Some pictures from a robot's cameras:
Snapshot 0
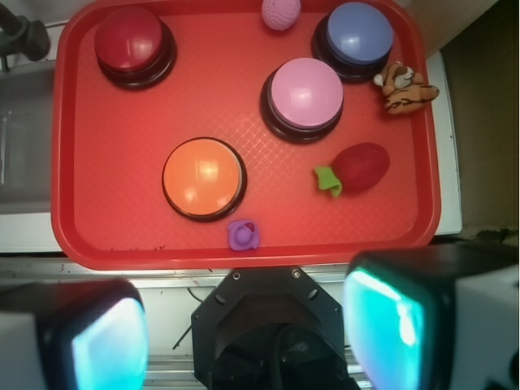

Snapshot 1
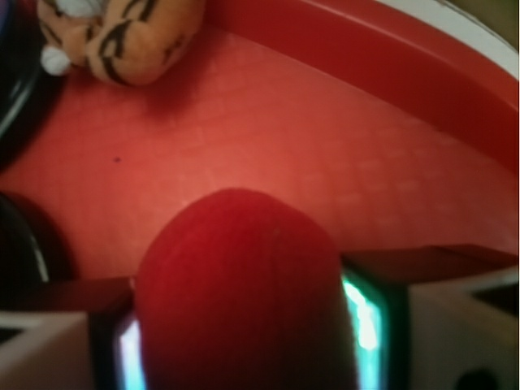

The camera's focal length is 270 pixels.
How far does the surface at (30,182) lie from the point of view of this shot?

The distance from the camera to the surface at (30,182) is 8.5 cm.

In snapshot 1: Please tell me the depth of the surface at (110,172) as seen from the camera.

The depth of the surface at (110,172) is 8.4 cm.

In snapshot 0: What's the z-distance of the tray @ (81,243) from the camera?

In camera coordinates, the tray @ (81,243) has a depth of 27.4 cm.

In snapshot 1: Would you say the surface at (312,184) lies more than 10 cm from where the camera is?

no

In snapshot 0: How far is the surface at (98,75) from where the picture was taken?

The surface at (98,75) has a depth from the camera of 29.0 cm.

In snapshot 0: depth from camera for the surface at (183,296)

The surface at (183,296) lies at roughly 28.3 cm from the camera.

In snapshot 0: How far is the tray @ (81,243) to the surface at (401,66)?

The distance from the tray @ (81,243) to the surface at (401,66) is 38.3 cm.

